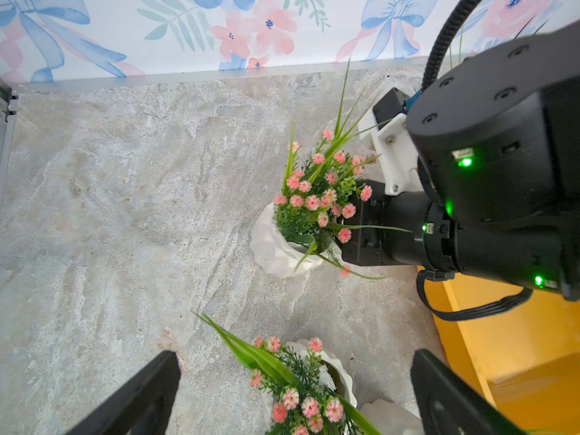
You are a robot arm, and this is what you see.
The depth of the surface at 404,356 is 31.3 cm.
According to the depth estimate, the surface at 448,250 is 15.5 cm from the camera.
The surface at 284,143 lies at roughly 40.6 cm from the camera.
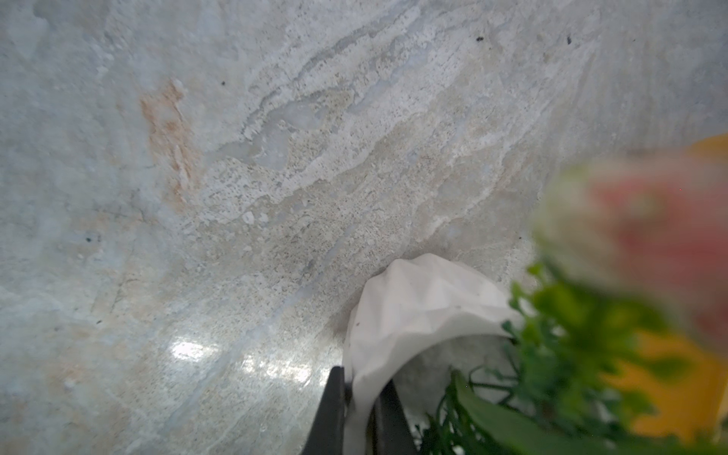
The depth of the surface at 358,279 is 15.4 cm.
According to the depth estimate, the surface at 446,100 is 16.2 cm from the camera.
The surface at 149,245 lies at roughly 12.3 cm from the camera.
